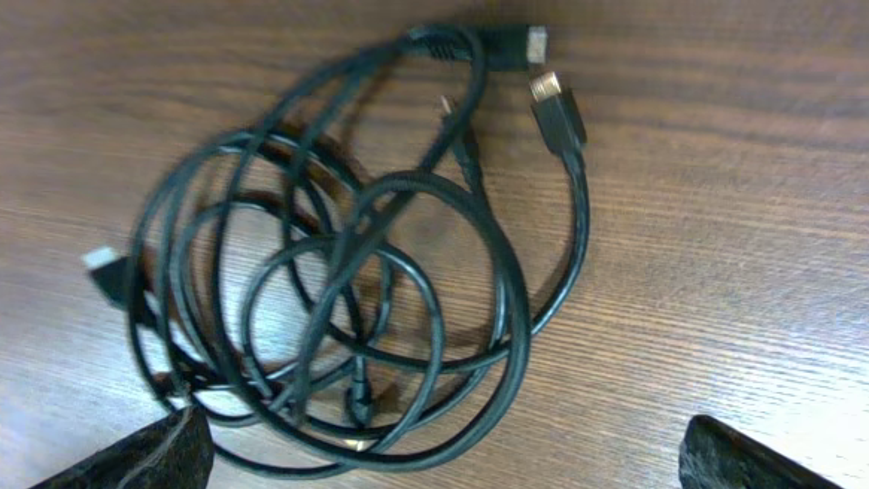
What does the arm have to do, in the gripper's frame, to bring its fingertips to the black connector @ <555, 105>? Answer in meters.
Right 0.037 metres, up 0.052 metres, forward 0.109 metres

